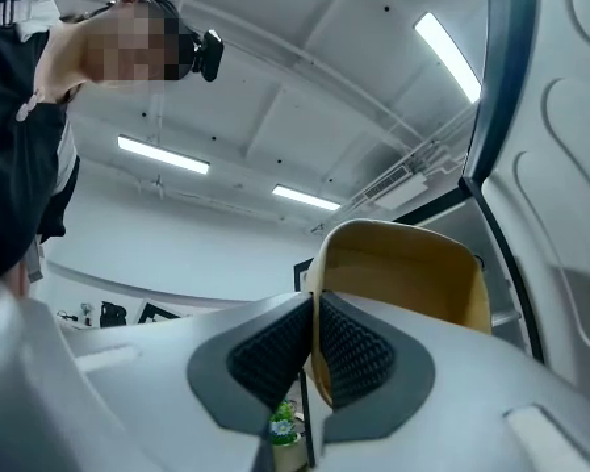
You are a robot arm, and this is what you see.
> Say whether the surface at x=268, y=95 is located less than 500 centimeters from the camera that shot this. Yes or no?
yes
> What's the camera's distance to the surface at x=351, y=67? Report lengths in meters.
1.793 meters
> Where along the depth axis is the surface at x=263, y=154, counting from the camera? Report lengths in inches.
117.3 inches
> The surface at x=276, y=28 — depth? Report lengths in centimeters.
141.4 centimeters
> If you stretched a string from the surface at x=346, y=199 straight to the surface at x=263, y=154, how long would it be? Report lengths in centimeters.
196.2 centimeters
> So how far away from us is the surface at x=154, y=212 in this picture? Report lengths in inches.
125.8 inches
